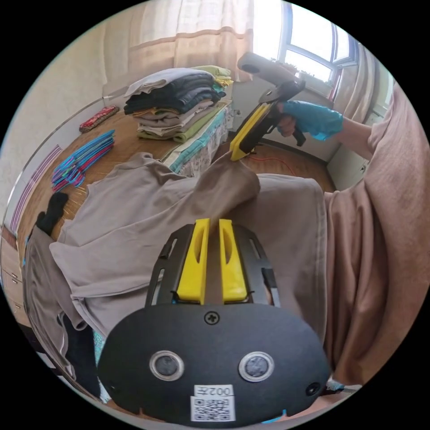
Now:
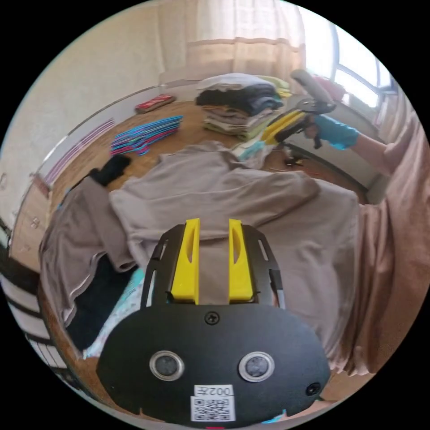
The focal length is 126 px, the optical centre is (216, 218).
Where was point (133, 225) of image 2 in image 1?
[73, 282]
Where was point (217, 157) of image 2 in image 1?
[145, 173]
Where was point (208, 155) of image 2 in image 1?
[135, 173]
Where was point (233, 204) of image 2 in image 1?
[162, 234]
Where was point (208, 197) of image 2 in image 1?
[136, 230]
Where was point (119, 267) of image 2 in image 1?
[76, 327]
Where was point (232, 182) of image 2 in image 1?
[162, 202]
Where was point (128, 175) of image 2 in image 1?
[65, 217]
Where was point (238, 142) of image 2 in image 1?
[173, 146]
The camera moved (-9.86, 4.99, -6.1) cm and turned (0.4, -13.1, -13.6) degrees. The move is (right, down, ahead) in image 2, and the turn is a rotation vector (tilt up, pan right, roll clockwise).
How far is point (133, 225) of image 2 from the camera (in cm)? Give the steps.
Same point in image 1: (73, 282)
Lens distortion: too large to triangulate
Depth by eye ≈ 27.7 cm
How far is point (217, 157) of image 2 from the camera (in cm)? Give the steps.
Same point in image 1: (145, 173)
Lens distortion: too large to triangulate
Depth by eye ≈ 42.2 cm
